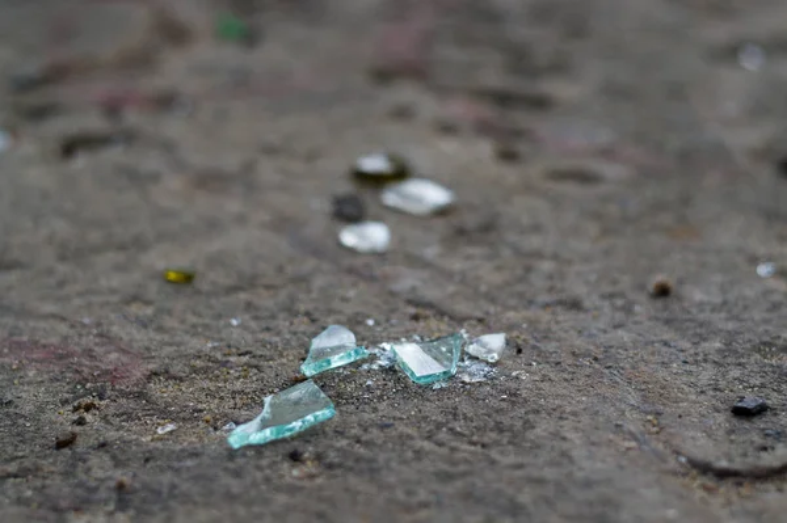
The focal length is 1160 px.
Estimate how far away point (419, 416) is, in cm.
32.4
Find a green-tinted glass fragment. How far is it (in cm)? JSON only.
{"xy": [285, 416], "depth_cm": 32.1}
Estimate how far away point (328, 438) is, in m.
0.317
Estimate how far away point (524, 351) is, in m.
0.355
